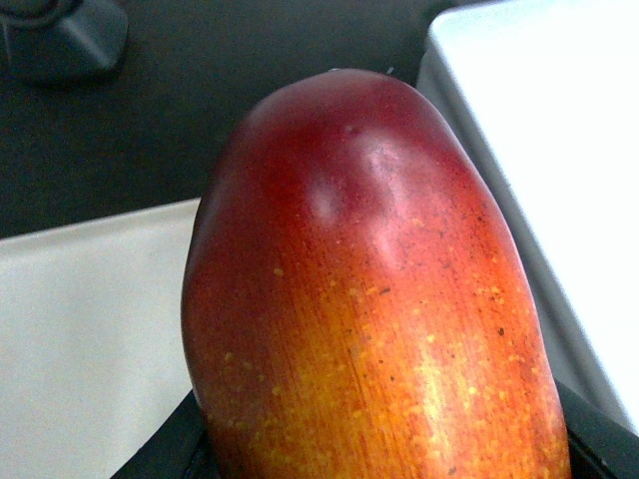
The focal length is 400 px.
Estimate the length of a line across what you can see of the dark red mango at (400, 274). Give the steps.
Actual span: about 5.8 cm
Opposite edges: (185, 274), (523, 274)
Span in the image = 523 - 185 = 338 px
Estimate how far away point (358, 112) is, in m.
0.070
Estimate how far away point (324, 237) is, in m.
0.061
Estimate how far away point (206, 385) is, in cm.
6.4
